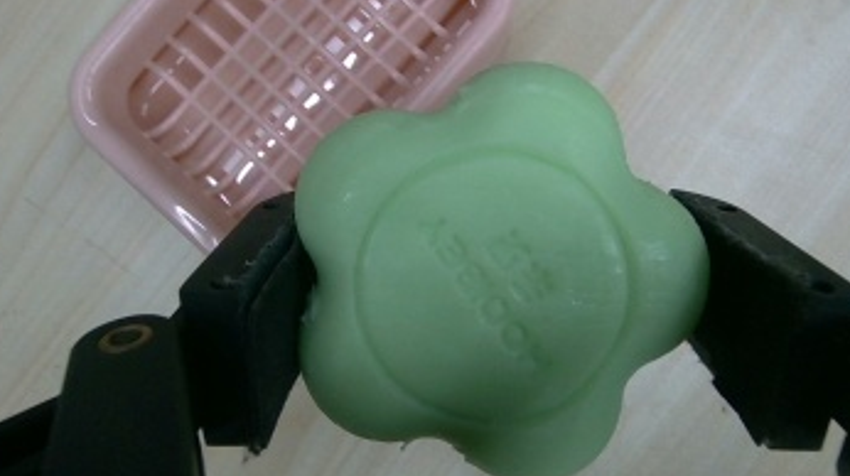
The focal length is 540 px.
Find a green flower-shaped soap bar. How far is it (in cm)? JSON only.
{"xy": [512, 263], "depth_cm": 7.2}
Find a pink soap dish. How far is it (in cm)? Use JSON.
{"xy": [320, 13], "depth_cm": 17.2}
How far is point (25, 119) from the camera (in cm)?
18.4
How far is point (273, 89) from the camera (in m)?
0.172
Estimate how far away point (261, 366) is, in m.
0.070
